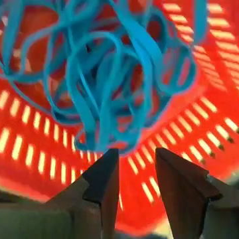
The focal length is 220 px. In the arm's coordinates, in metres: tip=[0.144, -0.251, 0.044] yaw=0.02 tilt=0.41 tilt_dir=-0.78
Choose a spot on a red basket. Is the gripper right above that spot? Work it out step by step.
Red basket: pixel (220, 99)
Where the gripper would land: (119, 127)
Offset right in the image ≈ 0.070 m
Offset up in the image ≈ 0.008 m
Image right, in the arm's axes = (cos(yaw), sin(yaw)) = (cos(0.02), sin(0.02)) = (1.000, 0.020)
Image up, in the arm's axes = (-sin(yaw), cos(yaw)) = (-0.020, 1.000)
Move = offset right × image right + offset up × image up = 0.070 × (1.000, 0.020) + 0.008 × (-0.020, 1.000) = (0.070, 0.009) m
New position = tip + move = (0.144, -0.251) + (0.070, 0.009) = (0.214, -0.242) m
Distance to move = √(0.070² + 0.009²) = 0.071 m
Lined up (within 0.02 m)? 0.071 ≥ 0.02, so no
